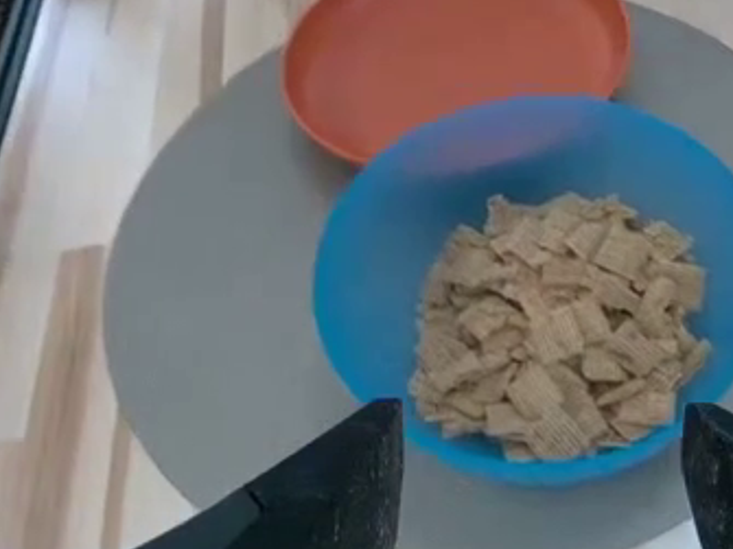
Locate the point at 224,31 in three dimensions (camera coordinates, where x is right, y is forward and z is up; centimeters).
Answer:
(-9.5, 52.1, 16.7)

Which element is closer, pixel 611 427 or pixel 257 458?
pixel 611 427

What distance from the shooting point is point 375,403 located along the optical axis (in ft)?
0.333

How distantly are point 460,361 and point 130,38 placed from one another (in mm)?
375

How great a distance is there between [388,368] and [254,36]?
0.302 metres

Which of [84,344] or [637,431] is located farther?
[84,344]

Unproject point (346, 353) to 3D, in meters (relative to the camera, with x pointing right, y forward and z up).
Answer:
(-0.006, 0.270, -0.030)

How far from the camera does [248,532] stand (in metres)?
0.066

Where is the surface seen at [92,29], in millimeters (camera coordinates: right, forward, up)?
(-193, 558, 176)

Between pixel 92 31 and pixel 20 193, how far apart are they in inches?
6.18

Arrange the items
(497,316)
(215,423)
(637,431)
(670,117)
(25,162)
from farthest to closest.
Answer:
1. (25,162)
2. (670,117)
3. (215,423)
4. (497,316)
5. (637,431)

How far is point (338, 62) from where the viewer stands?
443 millimetres

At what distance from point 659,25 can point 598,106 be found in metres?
0.166

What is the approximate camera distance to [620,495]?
0.266 m

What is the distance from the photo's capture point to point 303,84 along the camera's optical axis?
42.8cm

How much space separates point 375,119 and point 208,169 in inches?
4.00

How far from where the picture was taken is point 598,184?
0.321 metres

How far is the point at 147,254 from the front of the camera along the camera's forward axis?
0.405 meters

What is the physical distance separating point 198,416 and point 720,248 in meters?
0.242

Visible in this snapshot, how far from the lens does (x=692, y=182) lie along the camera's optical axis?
28.2 centimetres

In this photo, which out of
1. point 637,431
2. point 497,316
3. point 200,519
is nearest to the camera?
point 200,519

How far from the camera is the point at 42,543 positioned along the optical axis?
321 mm

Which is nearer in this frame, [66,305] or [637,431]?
[637,431]
